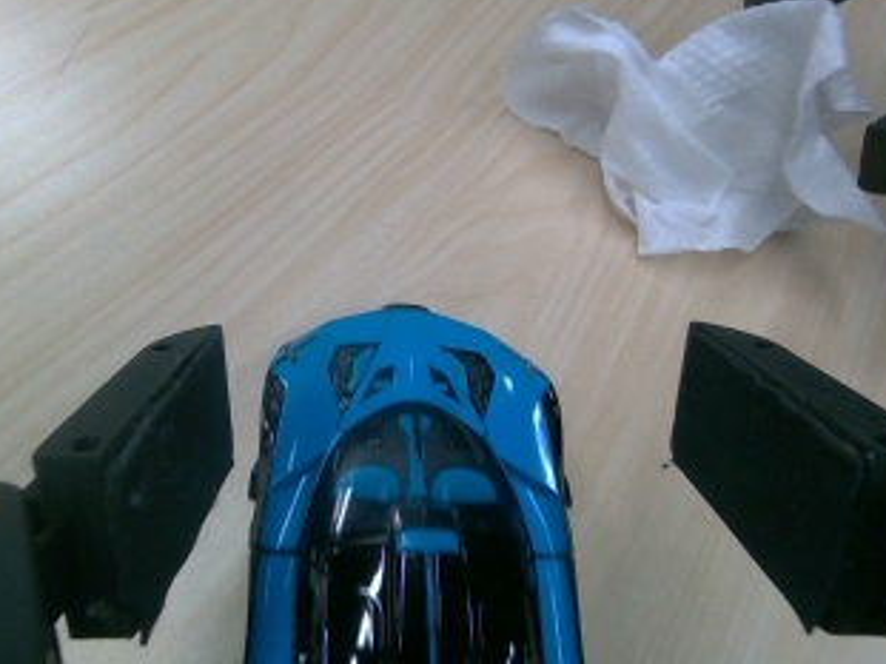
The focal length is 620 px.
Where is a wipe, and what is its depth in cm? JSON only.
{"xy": [705, 121], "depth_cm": 19.2}
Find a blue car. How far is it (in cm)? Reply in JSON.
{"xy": [411, 545], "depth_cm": 9.3}
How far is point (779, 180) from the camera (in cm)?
19.4
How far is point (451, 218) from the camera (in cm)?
19.6
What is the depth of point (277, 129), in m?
0.206
